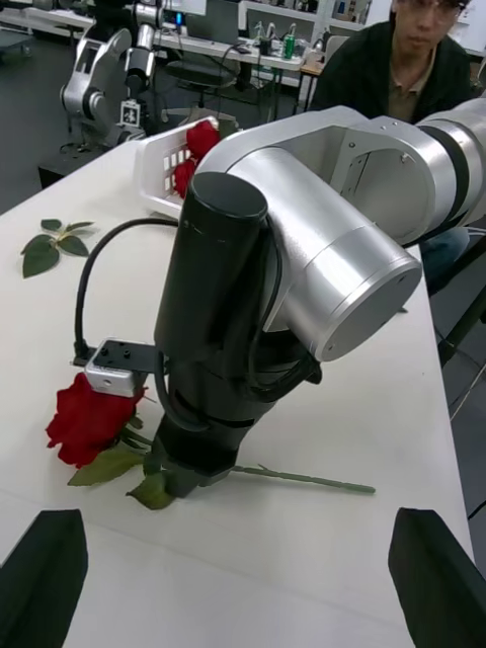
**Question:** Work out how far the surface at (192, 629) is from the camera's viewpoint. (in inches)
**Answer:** Approx. 11.3 in

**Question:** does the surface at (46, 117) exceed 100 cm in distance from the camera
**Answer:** Yes

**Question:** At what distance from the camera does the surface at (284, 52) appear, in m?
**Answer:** Approx. 2.421 m

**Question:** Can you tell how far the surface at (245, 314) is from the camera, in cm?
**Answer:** Approx. 20.7 cm

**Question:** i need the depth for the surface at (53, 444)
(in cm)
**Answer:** Approx. 34.5 cm

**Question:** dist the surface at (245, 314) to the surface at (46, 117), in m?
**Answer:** Approx. 3.817 m

